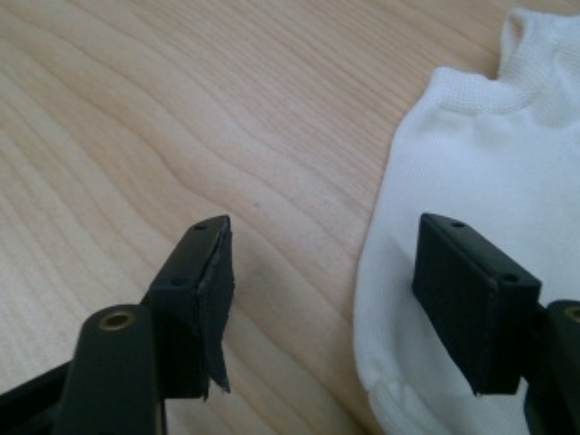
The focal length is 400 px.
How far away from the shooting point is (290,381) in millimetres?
100

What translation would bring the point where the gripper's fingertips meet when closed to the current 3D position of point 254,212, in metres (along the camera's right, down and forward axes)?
(-0.020, -0.008, 0.007)

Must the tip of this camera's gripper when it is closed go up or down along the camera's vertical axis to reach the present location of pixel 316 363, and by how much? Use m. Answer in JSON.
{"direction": "down", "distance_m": 0.031}

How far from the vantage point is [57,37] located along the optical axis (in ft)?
0.494

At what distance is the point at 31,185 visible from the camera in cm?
12.3

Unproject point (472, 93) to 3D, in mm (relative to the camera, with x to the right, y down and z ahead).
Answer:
(59, -40, 127)

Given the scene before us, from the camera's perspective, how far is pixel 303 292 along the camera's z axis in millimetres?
109

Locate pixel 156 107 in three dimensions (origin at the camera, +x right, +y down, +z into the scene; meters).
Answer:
(-0.046, -0.038, 0.136)

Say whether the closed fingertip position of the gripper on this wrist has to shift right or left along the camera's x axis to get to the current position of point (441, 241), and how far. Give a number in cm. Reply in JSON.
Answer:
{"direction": "right", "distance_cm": 2.2}

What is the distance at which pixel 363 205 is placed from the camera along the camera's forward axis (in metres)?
0.117

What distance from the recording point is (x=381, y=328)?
8.7 cm

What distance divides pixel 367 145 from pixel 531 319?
0.077m

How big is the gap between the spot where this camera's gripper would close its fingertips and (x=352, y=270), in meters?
0.012

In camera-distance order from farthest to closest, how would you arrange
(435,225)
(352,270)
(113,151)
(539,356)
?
1. (113,151)
2. (352,270)
3. (435,225)
4. (539,356)

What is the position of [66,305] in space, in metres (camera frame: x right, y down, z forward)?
(-0.061, 0.024, 0.107)

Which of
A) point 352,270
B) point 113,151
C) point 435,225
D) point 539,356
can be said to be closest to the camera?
point 539,356

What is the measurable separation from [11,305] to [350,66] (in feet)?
0.433

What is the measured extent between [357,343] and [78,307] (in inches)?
2.96

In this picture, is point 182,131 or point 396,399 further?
point 182,131

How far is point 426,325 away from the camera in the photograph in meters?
0.090

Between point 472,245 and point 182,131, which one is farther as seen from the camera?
point 182,131

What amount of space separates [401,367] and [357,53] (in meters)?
0.113

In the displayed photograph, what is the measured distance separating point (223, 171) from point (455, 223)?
0.071 meters

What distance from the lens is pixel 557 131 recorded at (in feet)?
0.408

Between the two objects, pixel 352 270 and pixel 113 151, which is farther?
pixel 113 151

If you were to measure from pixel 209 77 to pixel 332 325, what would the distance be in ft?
0.317

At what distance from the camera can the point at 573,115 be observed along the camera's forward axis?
5.00 inches
